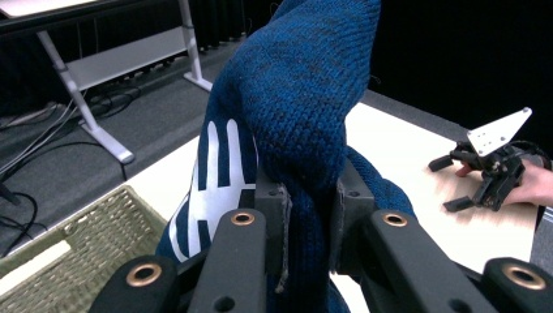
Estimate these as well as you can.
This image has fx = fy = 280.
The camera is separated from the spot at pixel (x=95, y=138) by 1.61 metres.
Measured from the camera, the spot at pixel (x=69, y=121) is 1.73 metres away.
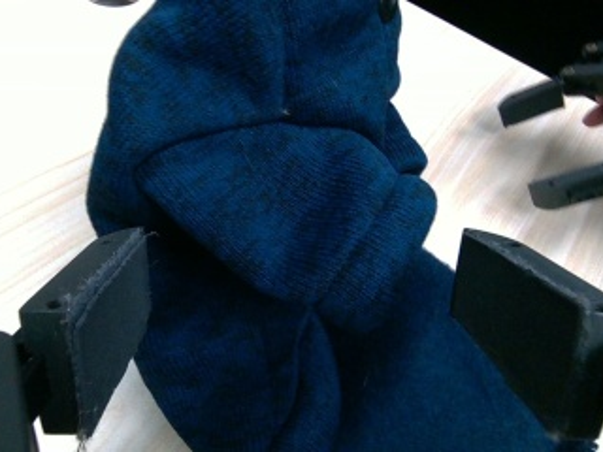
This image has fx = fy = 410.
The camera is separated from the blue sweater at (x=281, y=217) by 0.13 metres.
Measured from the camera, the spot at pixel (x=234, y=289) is 0.14 metres away.
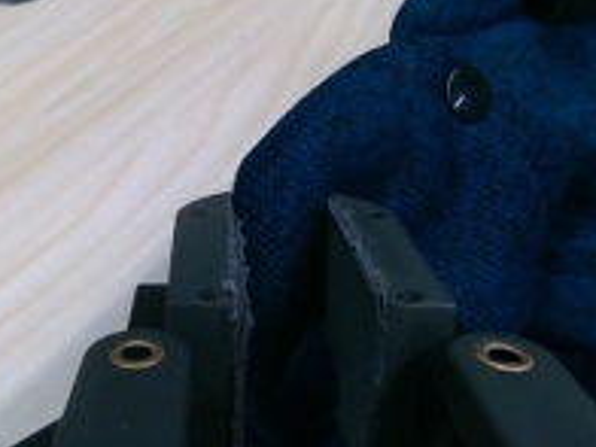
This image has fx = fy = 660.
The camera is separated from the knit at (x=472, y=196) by 0.12 metres.
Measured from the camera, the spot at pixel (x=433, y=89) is 0.13 metres away.
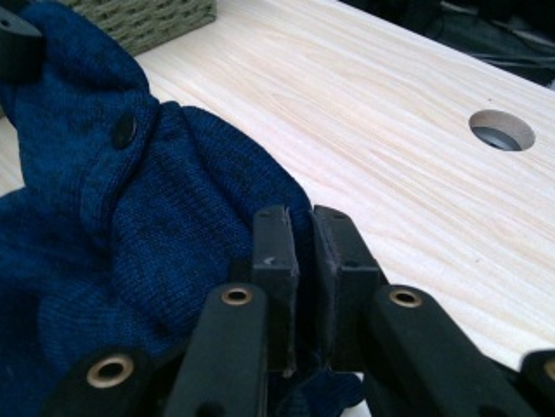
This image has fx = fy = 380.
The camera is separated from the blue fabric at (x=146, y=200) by 0.10 metres.
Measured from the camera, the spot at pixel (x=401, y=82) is 0.34 metres away.
